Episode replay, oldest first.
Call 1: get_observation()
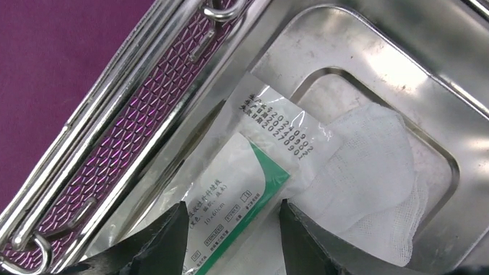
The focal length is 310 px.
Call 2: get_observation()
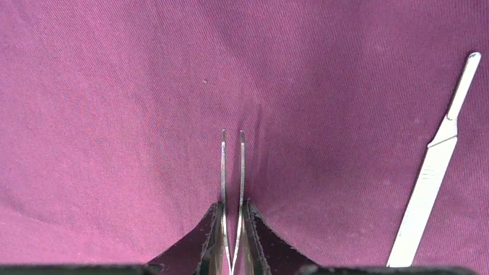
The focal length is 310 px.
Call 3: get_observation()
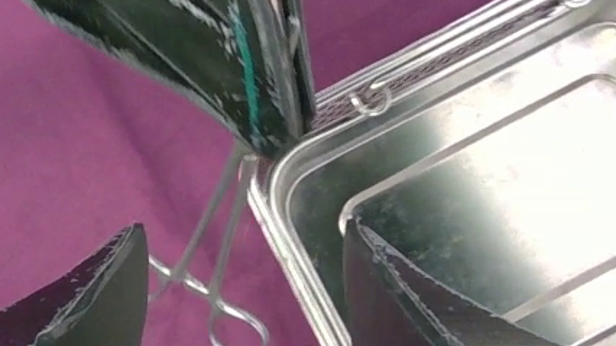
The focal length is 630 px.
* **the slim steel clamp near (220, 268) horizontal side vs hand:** left
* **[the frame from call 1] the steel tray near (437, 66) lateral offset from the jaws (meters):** right by 0.098
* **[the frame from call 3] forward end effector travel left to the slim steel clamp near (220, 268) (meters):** 0.091
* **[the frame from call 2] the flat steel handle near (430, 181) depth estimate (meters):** 0.129
